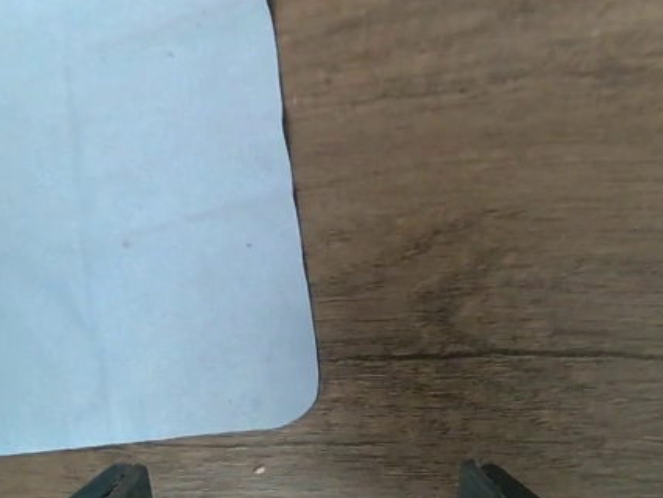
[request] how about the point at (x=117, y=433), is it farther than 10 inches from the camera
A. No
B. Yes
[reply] A. No
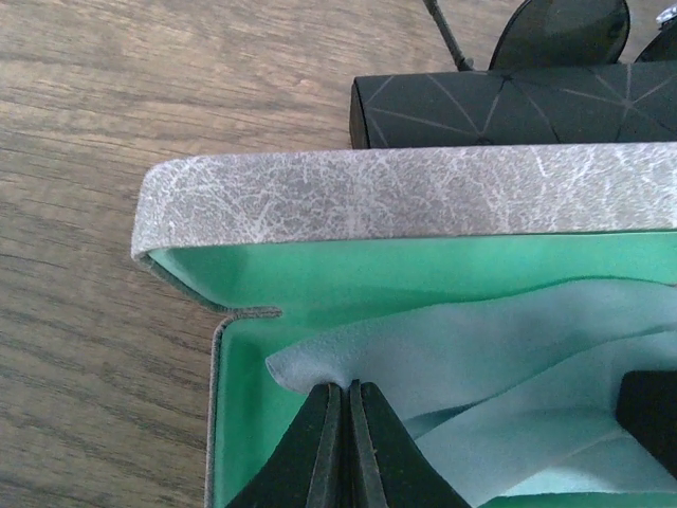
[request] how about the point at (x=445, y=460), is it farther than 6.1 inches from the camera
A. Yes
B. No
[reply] B. No
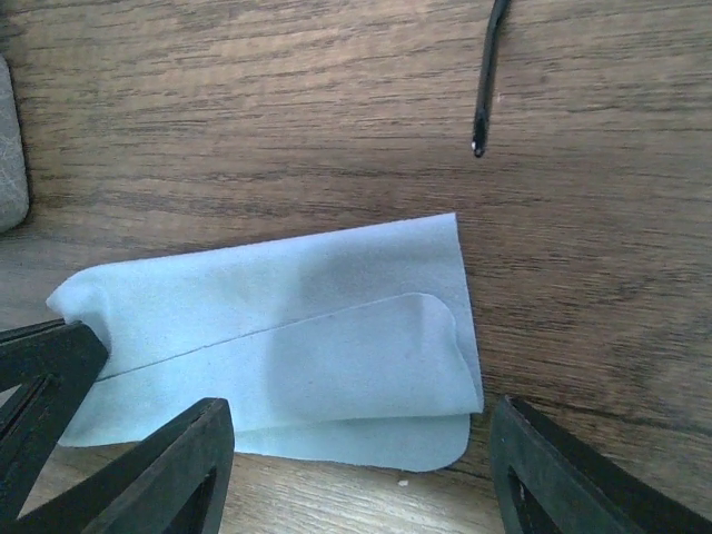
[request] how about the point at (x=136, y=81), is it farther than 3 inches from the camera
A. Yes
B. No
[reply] A. Yes
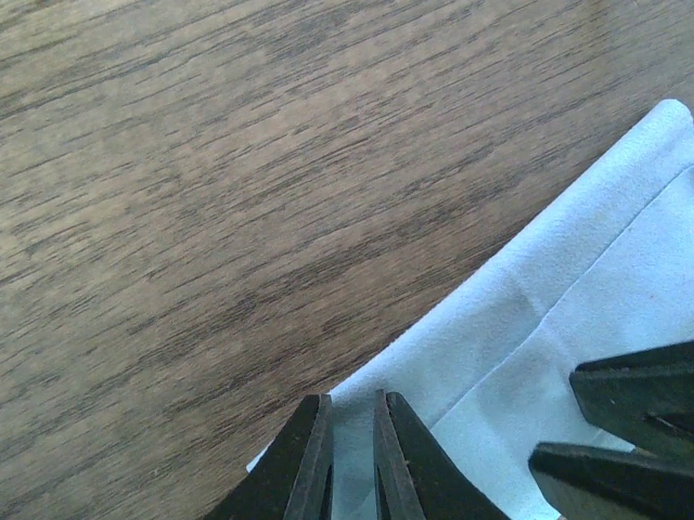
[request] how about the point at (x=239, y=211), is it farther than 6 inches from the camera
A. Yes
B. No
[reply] B. No
